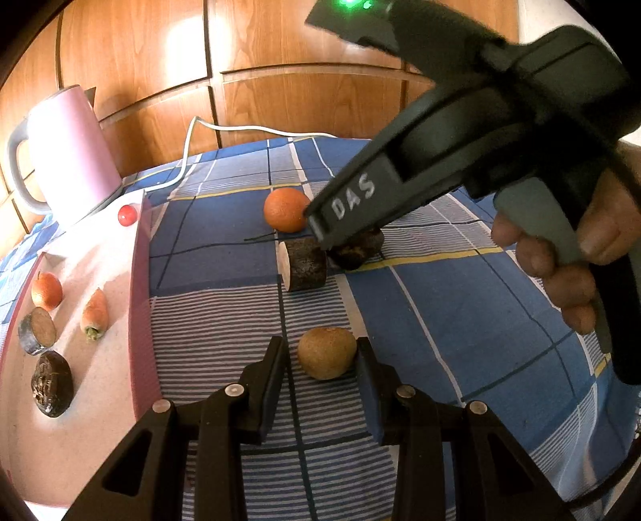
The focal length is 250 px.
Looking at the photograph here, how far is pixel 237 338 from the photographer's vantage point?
0.130m

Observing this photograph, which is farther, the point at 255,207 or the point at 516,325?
the point at 255,207

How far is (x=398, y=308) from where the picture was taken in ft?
0.474

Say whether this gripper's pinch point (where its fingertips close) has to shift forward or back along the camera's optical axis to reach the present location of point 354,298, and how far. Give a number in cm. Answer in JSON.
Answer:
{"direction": "forward", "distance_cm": 2.1}

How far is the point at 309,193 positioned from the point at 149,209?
0.618 feet

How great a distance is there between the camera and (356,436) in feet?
0.294

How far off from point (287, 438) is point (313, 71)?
1.745ft

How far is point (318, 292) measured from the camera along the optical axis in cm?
15.5

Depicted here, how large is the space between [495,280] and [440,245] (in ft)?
0.190

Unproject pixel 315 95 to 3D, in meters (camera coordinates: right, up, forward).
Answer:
(-0.005, 0.358, 0.385)

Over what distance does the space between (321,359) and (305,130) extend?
47.1 centimetres

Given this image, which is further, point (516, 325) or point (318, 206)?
point (516, 325)

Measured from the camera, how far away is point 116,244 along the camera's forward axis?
19.6 cm

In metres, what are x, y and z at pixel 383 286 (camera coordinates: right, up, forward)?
(0.043, -0.005, 0.158)

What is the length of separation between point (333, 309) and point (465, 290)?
0.320 feet

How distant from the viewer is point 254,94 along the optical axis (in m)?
0.361

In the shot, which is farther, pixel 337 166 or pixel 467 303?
pixel 337 166

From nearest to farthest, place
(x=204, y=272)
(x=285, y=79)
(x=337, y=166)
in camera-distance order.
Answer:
(x=204, y=272) → (x=337, y=166) → (x=285, y=79)

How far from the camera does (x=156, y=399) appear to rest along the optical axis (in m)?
0.089

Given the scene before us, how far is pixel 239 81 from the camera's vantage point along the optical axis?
1.100 feet

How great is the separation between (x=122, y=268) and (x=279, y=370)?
0.181m

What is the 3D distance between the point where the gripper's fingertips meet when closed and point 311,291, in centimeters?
3.8

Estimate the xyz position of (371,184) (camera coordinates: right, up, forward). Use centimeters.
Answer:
(1.5, 2.6, 6.4)

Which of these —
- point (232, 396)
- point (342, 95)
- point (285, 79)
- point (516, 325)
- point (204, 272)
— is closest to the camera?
point (232, 396)

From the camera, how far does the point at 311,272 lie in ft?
0.455

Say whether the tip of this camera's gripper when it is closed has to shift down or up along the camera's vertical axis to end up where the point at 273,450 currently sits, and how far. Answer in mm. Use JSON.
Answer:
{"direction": "down", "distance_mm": 38}

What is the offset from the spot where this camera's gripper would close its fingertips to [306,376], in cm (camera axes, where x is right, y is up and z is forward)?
(-0.6, -1.2, -1.7)
